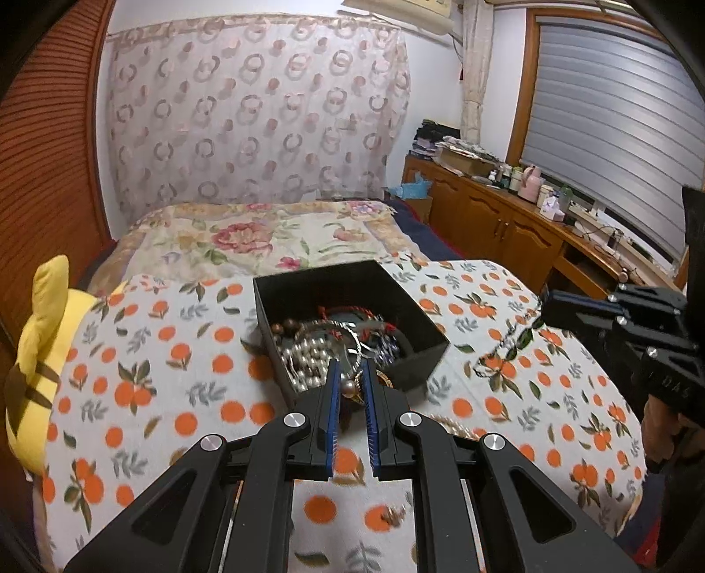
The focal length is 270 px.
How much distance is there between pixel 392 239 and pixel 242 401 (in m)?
1.034

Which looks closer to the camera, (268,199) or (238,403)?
(238,403)

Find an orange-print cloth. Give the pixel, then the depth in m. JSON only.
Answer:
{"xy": [185, 352], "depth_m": 0.222}

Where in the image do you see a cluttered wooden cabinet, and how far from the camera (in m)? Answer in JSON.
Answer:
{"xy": [506, 221], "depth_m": 1.320}

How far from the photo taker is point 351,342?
0.225 metres

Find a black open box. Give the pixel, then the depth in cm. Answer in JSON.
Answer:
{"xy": [398, 304], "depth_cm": 25.9}

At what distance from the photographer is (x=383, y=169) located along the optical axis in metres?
2.029

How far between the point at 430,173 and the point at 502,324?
1861 mm

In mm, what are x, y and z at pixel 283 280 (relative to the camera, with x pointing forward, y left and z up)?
(246, 64, 18)

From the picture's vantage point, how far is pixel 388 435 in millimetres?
76

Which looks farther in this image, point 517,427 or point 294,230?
point 294,230

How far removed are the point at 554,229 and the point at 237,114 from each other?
2.060m

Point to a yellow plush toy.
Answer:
(40, 352)

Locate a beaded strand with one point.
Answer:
(451, 424)

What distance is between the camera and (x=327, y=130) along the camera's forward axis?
1732 mm

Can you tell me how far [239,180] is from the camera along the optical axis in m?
1.734

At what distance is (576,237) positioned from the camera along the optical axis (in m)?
1.004

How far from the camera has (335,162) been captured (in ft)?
6.261

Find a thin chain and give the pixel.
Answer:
[502, 345]

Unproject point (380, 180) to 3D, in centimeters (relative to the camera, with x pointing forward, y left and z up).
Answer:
(209.0, -23.0, 99.5)

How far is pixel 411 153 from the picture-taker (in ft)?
6.700

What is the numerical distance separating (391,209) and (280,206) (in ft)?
1.962

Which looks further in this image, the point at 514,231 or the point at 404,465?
the point at 514,231
